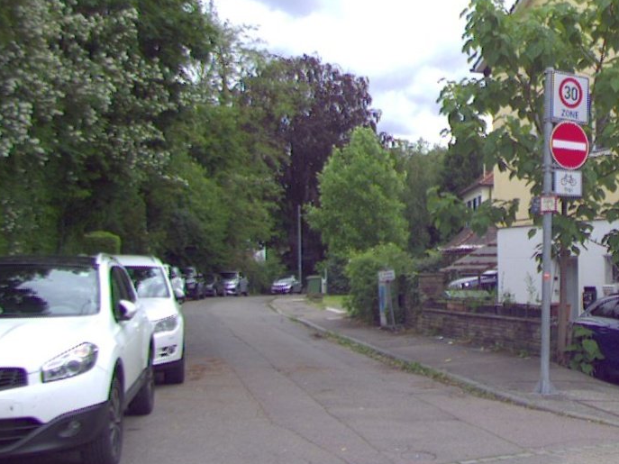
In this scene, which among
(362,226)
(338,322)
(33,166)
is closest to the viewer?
(33,166)

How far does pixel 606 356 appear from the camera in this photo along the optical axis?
1321 centimetres

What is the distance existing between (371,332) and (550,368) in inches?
305

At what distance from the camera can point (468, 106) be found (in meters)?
14.7

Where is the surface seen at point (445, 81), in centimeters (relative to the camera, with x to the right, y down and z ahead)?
(233, -245, 1509)

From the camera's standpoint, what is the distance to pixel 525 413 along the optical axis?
9.46 meters

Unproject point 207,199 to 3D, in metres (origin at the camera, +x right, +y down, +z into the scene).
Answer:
(-4.98, -1.58, 48.17)

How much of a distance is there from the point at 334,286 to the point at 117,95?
31.1 metres

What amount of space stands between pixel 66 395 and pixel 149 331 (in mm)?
2988

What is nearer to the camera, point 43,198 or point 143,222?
point 43,198

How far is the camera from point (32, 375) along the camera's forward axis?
6419 mm

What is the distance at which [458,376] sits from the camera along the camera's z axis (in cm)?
1230

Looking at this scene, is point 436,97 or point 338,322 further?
point 338,322

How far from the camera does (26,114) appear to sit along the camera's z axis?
14.2m

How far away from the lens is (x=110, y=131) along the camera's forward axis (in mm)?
14955

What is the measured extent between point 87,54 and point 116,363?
383 inches

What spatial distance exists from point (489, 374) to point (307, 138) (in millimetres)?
66713

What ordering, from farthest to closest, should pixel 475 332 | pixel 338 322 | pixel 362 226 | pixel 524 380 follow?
pixel 362 226, pixel 338 322, pixel 475 332, pixel 524 380

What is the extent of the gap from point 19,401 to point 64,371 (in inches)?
14.0

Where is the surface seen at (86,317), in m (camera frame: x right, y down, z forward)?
(-1.63, 0.63, 7.20)

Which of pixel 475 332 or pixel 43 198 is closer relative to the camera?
pixel 43 198

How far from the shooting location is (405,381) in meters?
12.2

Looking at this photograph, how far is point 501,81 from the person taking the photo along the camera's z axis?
42.4 ft
